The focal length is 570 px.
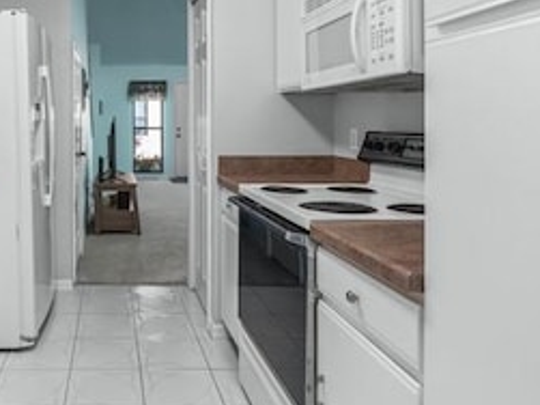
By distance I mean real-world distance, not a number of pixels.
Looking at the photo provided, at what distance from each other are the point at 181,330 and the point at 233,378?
0.62 m

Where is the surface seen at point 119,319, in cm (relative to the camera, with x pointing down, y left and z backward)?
(70, 93, -344)

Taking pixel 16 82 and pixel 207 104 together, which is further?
pixel 207 104

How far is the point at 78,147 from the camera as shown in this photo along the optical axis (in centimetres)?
443

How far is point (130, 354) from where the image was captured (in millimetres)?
2959

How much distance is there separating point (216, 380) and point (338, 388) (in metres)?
1.23

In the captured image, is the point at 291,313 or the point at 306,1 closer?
the point at 291,313

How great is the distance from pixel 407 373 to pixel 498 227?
18.1 inches

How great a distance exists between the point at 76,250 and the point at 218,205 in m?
1.53

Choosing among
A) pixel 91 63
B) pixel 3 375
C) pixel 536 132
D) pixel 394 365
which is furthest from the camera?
pixel 91 63

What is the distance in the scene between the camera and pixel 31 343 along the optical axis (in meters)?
2.90

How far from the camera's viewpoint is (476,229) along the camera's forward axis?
3.59 feet

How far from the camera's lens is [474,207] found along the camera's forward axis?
3.60 feet

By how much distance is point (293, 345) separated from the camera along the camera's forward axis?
1951mm

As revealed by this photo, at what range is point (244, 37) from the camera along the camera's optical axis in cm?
317

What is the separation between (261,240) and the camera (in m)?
2.26

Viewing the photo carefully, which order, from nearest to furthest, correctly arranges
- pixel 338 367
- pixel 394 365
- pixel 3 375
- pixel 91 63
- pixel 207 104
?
pixel 394 365, pixel 338 367, pixel 3 375, pixel 207 104, pixel 91 63

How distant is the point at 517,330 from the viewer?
1.02 m

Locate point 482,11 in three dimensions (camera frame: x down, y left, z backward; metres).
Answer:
(-0.32, -0.33, -1.02)

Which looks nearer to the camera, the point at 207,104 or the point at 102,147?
the point at 207,104

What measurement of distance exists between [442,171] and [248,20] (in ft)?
7.36

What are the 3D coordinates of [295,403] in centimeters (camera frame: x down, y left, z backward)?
(61, -4, -197)

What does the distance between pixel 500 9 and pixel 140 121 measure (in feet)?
35.0
